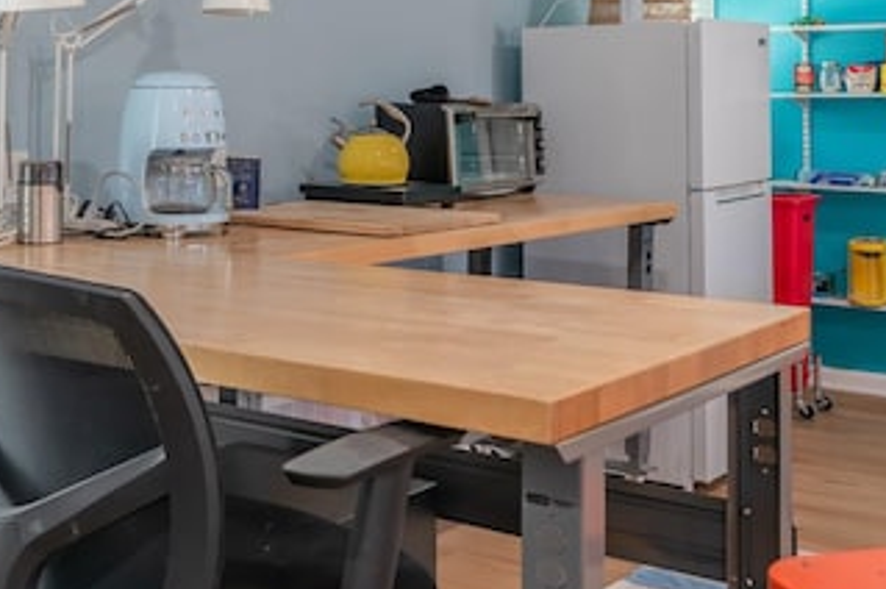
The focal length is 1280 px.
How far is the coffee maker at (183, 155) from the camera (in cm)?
285.0
